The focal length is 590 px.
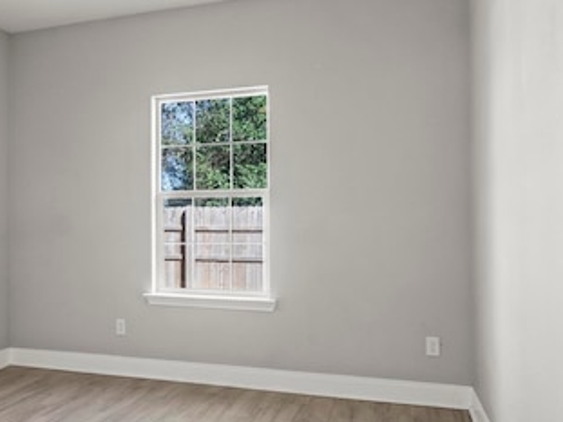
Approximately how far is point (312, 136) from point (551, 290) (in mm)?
2437

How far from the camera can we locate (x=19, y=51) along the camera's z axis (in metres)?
4.77

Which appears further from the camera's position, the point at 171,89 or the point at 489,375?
the point at 171,89

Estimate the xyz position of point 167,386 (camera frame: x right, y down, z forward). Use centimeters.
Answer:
(-84, 129, 425)

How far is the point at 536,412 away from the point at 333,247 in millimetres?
2082

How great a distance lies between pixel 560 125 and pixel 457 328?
240cm

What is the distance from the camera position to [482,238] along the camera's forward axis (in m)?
3.62

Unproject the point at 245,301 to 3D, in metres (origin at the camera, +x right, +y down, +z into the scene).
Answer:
(-0.28, 0.66, 4.32)

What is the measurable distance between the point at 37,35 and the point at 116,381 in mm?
2958

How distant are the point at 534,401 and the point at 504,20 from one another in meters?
1.59

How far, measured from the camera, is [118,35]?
4.59 meters

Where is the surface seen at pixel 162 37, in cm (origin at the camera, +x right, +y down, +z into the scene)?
(-94, -136, 451)

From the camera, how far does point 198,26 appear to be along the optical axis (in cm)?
446

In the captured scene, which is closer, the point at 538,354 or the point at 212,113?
the point at 538,354

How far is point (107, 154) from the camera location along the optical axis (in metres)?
4.59

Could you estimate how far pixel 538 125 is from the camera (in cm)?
222

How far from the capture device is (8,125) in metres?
4.74

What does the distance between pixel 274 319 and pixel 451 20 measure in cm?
233

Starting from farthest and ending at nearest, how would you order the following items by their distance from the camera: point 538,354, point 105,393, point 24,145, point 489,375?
point 24,145
point 105,393
point 489,375
point 538,354

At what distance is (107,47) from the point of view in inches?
181

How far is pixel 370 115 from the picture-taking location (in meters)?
4.23

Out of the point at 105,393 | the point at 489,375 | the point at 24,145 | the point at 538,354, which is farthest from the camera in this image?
the point at 24,145

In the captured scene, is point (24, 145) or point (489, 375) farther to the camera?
point (24, 145)
